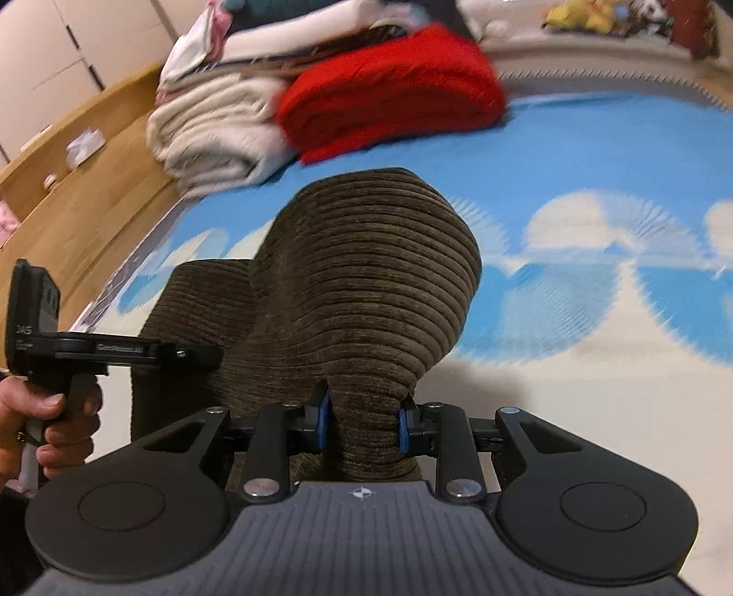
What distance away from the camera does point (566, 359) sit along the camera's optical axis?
1.070ft

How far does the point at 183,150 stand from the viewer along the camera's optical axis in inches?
40.07

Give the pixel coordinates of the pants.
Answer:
(367, 284)

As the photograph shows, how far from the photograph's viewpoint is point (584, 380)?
303 millimetres

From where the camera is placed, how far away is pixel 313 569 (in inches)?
1.53

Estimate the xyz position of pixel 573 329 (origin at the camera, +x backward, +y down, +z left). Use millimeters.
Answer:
(-344, 21, -236)

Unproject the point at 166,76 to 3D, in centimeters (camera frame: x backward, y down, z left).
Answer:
(-87.8, -85.6, 72.6)

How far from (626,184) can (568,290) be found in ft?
0.963

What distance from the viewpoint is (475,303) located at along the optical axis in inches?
16.70

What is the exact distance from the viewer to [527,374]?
33.4cm

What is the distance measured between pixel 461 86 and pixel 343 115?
12.65 inches

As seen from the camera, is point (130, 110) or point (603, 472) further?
point (130, 110)

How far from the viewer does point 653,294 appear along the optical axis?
0.319 metres

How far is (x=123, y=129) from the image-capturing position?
1.001m

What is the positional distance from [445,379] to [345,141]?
770mm

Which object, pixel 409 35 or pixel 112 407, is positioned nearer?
pixel 112 407

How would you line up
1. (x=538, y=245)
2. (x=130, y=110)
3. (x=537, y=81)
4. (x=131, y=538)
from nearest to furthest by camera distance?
(x=131, y=538) → (x=538, y=245) → (x=537, y=81) → (x=130, y=110)

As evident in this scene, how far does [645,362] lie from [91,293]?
1483 millimetres

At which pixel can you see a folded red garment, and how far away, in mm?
(389, 91), 716 mm
